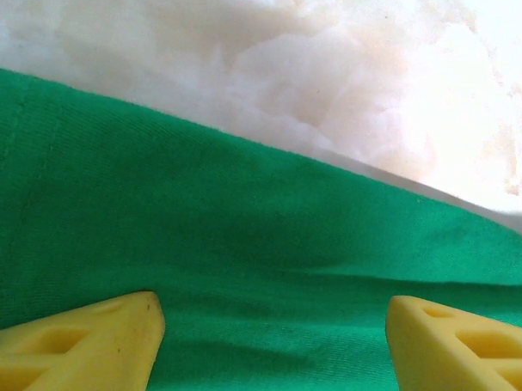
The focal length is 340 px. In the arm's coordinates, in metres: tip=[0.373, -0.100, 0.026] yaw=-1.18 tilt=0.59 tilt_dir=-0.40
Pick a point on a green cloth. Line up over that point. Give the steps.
Green cloth: at (273, 253)
Where the gripper would land: (255, 296)
Error right in the picture ≈ 0.005 m
Error up in the picture ≈ 0.013 m
Picture right, in the arm's axes = (cos(yaw), sin(yaw)) = (cos(-1.18), sin(-1.18)) = (0.381, -0.925)
Picture up, in the arm's axes = (-sin(yaw), cos(yaw)) = (0.925, 0.381)
Move = error right × picture right + error up × picture up = 0.005 × (0.381, -0.925) + 0.013 × (0.925, 0.381) = (0.014, 0.000) m
New position = tip + move = (0.373, -0.100) + (0.014, 0.000) = (0.387, -0.100) m
Distance to move = √(0.014² + 0.000²) = 0.014 m
Lined up already (within 0.02 m)? 0.014 < 0.02, so yes
